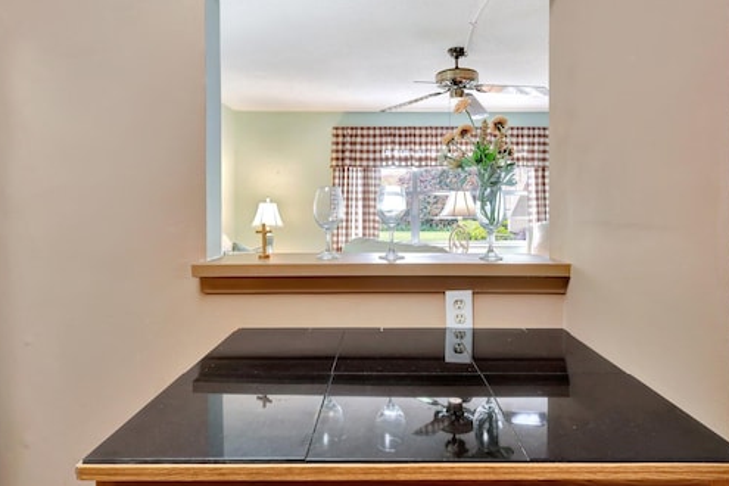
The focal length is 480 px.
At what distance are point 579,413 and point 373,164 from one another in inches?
198

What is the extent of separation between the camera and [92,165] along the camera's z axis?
1316 millimetres

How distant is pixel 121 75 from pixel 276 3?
57.2 inches

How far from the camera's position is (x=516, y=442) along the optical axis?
65 centimetres

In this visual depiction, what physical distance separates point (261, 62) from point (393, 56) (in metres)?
1.00

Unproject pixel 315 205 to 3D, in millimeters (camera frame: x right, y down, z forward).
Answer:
(-136, -109, 1369)

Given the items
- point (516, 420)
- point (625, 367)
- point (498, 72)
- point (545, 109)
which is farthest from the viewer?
point (545, 109)

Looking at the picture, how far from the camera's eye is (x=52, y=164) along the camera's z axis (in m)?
1.32

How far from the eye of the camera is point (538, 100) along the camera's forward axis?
187 inches

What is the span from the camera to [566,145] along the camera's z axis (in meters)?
1.26

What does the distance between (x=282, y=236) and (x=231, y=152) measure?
112cm

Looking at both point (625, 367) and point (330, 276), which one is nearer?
point (625, 367)

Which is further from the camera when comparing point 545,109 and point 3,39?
point 545,109

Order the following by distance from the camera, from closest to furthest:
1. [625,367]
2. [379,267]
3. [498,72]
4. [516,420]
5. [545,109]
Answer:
[516,420] → [625,367] → [379,267] → [498,72] → [545,109]

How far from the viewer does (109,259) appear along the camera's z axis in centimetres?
134

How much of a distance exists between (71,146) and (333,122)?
14.6 ft

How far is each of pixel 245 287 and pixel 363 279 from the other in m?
0.32

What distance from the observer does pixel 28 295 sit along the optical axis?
135 centimetres

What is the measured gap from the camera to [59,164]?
132 cm

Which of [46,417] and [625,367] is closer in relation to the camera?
[625,367]

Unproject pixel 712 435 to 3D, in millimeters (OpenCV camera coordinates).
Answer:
(478, 263, 659)

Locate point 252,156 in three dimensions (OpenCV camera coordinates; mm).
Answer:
(-1301, -1016, 5649)

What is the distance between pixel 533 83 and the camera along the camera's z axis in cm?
411
